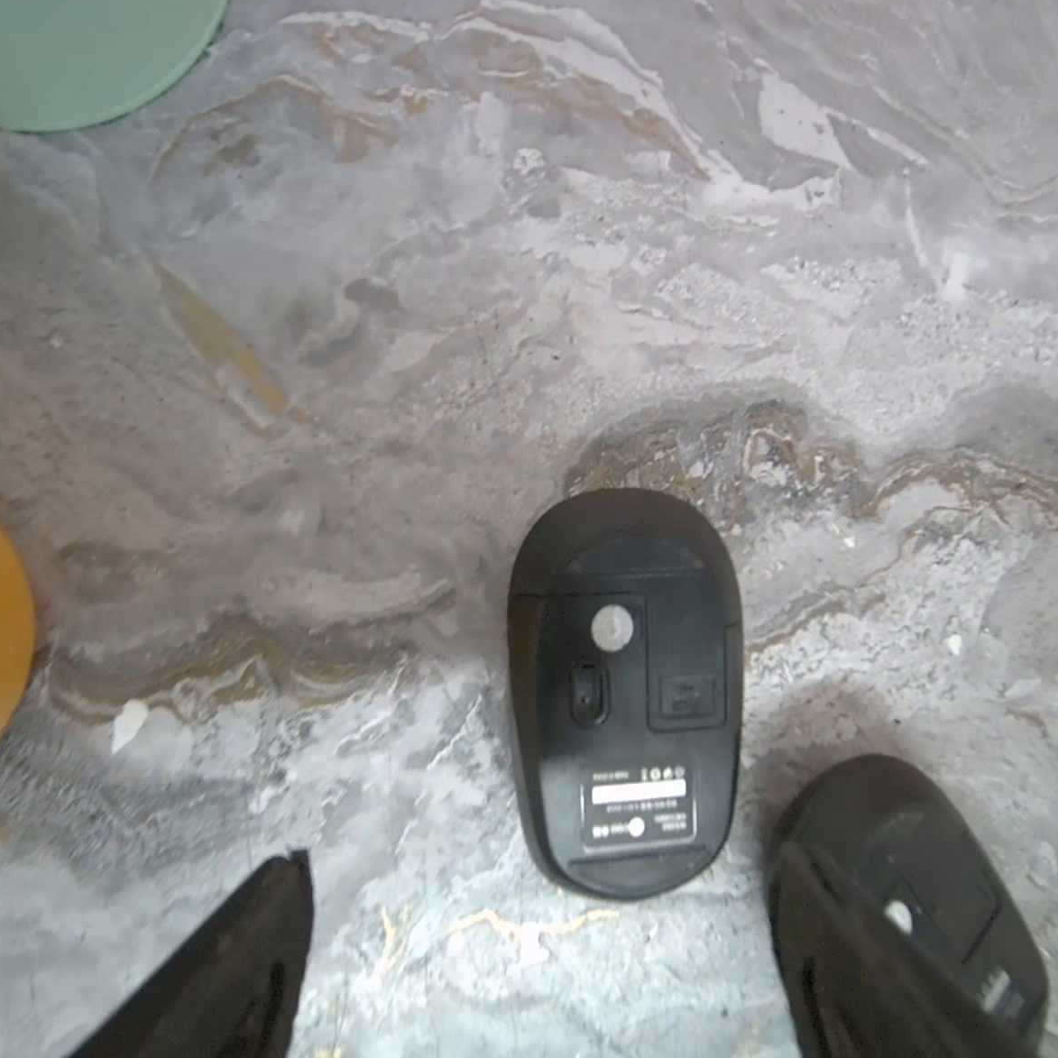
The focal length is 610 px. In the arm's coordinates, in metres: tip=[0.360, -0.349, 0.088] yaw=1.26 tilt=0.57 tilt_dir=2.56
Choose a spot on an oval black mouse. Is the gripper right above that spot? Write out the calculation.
Oval black mouse: pixel (626, 620)
Going straight down, the gripper lands at: (505, 764)
Error right in the image ≈ 0.026 m
Error up in the image ≈ 0.034 m
Image right, in the arm's axes = (cos(yaw), sin(yaw)) = (cos(1.26), sin(1.26)) = (0.306, 0.952)
Image up, in the arm's axes = (-sin(yaw), cos(yaw)) = (-0.952, 0.306)
Move = error right · image right + error up · image up = 0.026 · (0.306, 0.952) + 0.034 · (-0.952, 0.306) = (-0.024, 0.035) m
Goal = tip + move = (0.360, -0.349) + (-0.024, 0.035) = (0.336, -0.314) m
Distance to move = √((-0.024)² + 0.035²) = 0.042 m
Lined up (within 0.02 m)? 0.042 ≥ 0.02, so no
